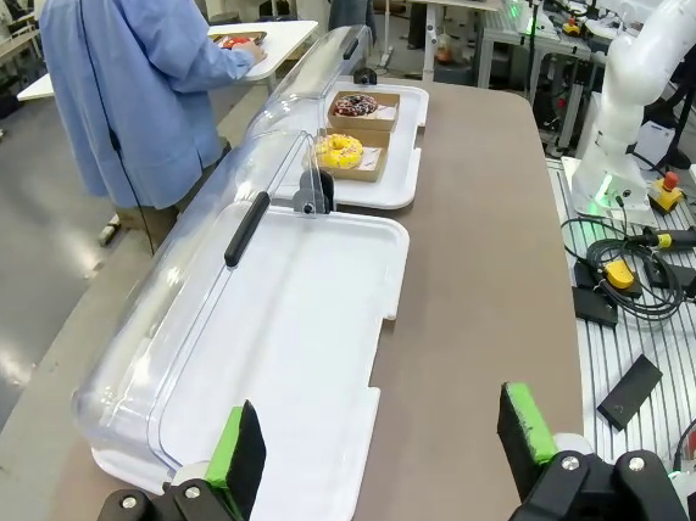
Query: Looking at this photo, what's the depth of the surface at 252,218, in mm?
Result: 403 mm
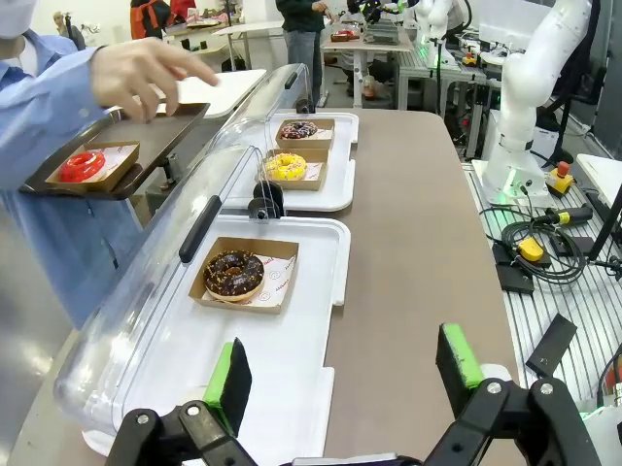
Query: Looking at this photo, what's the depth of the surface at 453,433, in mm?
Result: 72 mm
